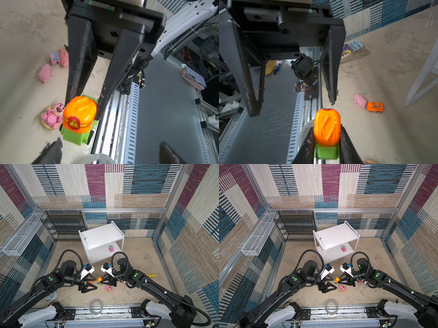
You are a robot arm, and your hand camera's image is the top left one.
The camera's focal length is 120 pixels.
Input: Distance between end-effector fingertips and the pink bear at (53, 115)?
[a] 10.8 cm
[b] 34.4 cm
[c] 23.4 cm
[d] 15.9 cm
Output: [c] 23.4 cm
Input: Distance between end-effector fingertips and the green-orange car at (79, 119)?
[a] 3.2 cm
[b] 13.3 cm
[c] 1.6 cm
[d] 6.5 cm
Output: [a] 3.2 cm
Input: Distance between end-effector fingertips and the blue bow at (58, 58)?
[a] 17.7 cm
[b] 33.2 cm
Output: [b] 33.2 cm
